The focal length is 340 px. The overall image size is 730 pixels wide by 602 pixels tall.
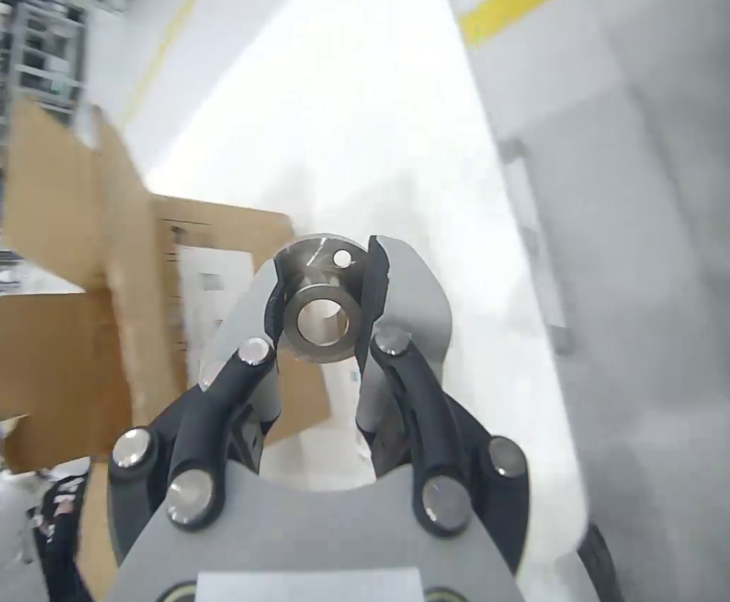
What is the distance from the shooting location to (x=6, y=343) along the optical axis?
378 millimetres

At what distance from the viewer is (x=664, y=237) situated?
2.161 feet

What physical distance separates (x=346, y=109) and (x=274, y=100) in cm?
13.0

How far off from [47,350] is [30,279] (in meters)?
7.030

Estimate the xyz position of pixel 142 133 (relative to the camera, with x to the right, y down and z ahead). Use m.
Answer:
(-1.663, -1.243, 2.221)

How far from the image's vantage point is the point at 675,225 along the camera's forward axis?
0.647 metres

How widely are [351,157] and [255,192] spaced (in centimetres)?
16.8

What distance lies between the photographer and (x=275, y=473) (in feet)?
1.430

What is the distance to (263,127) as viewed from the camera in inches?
16.10

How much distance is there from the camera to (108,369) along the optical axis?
1.493 feet

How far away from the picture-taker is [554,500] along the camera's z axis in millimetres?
241

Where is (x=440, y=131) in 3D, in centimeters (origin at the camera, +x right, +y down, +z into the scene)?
(6.0, -13.7, 26.7)

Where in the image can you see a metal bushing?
(303, 260)

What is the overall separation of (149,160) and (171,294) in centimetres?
254.2

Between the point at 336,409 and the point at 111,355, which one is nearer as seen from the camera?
the point at 336,409

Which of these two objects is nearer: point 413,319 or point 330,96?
point 413,319

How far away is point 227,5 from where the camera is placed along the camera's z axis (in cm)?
148.5

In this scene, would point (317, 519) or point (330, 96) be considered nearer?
point (317, 519)
